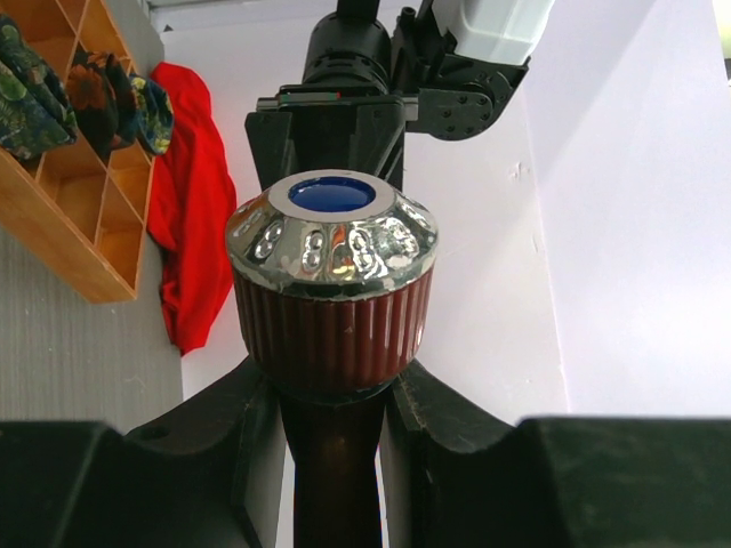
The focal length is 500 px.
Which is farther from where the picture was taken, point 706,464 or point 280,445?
point 280,445

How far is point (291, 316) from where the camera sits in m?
0.09

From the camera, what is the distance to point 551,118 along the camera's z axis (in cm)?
83.1

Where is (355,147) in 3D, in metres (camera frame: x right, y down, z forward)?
(-0.004, -0.055, 0.217)

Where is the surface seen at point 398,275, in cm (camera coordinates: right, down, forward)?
(0.5, 0.0, 8.5)

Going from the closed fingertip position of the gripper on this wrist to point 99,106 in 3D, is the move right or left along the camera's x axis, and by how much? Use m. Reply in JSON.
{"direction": "left", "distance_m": 0.204}

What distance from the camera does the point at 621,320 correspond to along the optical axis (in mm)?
786

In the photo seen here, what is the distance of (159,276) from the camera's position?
0.67 metres

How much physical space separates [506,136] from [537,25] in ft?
1.84

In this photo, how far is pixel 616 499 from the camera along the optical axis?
1.23 inches

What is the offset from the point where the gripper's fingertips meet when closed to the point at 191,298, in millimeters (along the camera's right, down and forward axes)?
(-234, 15, 532)

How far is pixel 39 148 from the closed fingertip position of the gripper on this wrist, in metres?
0.29

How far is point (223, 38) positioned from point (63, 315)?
0.60 meters

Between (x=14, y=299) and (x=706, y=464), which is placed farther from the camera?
(x=14, y=299)

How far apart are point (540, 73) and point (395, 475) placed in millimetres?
885

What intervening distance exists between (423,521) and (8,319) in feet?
1.32

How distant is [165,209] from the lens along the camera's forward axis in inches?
26.34

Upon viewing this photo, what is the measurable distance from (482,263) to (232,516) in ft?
2.47

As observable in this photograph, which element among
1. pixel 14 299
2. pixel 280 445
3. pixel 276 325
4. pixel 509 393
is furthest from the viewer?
pixel 509 393

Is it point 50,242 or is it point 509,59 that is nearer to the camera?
point 509,59

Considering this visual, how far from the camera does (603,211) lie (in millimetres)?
811

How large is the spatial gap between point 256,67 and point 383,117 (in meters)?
0.68

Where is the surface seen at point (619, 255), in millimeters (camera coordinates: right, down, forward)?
(402, -30, 802)

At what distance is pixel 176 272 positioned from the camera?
2.231 feet

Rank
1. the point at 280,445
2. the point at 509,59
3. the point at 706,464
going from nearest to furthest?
the point at 706,464
the point at 280,445
the point at 509,59

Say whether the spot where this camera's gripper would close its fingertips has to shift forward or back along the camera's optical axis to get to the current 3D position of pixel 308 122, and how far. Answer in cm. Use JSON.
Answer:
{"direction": "forward", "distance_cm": 8.6}

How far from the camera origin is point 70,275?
428mm
